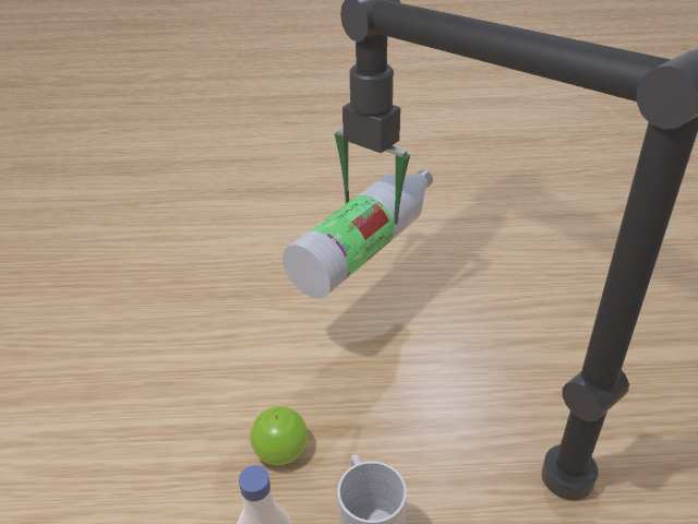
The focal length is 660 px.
<question>If I drew a straight line from the bottle @ (353,235) to the spot at pixel (72,203), how long would it be?</question>
<answer>Approx. 82.4 cm.</answer>
<question>As seen in the photo, which lies farther from the camera: the spot at pixel (386,477) or the spot at pixel (72,203)?</question>
<answer>The spot at pixel (72,203).</answer>
<question>how far apart the mug @ (371,493) and the spot at pixel (537,510)</question>
<answer>Approx. 22.2 cm.</answer>
<question>Could you estimate how far the mug @ (371,493) is from the camera?</question>
<answer>Approx. 85.5 cm.</answer>
<question>Please report the distance between the lens and the bottle @ (353,235).</question>
<answer>Approx. 94.3 cm.</answer>
<question>How far apart, point to point, are the spot at pixel (632,474) and the spot at pixel (216,144)?</question>
<answer>Approx. 120.3 cm.</answer>
<question>Assess if the spot at pixel (632,474) is at a larger distance from the camera than the spot at pixel (216,144). (Y/N)</question>
<answer>N.</answer>
